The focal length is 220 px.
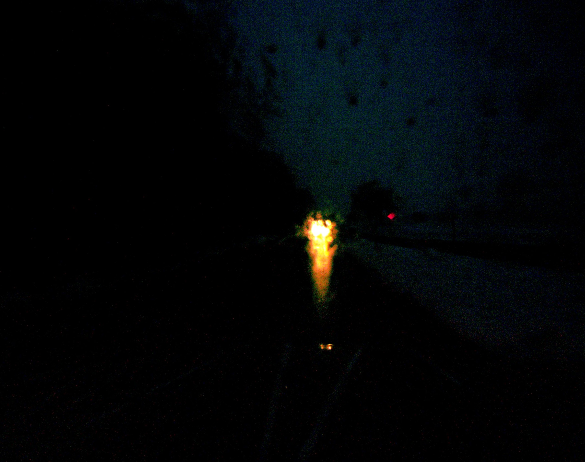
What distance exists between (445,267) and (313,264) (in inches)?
189

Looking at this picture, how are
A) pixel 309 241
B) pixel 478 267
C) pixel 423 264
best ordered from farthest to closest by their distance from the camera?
pixel 309 241
pixel 423 264
pixel 478 267

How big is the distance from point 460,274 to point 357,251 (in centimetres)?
656

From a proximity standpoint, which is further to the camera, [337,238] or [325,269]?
[337,238]

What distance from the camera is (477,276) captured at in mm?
5791

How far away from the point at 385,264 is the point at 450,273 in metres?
2.17

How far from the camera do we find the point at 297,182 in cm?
5249

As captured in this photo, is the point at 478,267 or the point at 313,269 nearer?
the point at 478,267

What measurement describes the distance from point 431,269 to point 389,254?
3.38 metres

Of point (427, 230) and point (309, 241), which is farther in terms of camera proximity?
point (427, 230)

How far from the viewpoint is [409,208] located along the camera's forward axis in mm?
25706

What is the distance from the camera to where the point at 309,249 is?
15.9m

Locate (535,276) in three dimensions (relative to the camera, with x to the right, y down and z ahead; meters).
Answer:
(5.93, 1.11, 5.47)

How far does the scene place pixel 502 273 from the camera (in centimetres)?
589

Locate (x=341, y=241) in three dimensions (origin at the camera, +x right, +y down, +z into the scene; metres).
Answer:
(4.80, 1.02, 21.41)

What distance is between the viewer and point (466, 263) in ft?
24.7

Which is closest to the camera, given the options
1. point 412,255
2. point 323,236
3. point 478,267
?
point 478,267

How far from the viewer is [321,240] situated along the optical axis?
23.8m

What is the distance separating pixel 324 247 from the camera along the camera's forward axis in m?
16.7

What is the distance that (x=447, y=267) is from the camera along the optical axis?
6914 millimetres

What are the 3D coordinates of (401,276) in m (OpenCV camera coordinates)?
(3.26, 1.33, 6.61)

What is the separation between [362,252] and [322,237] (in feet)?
51.0

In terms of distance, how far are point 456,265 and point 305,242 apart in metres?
15.2
